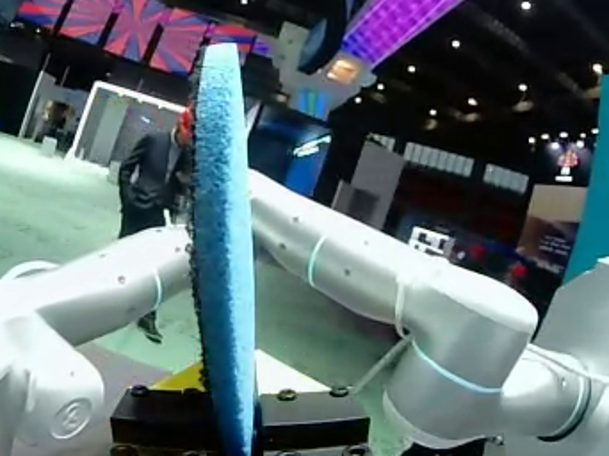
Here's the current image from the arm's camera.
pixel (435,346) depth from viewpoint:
1 foot
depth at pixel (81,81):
20 feet
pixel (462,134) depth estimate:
20 feet
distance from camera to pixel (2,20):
16 feet
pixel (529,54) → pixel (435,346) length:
20 feet
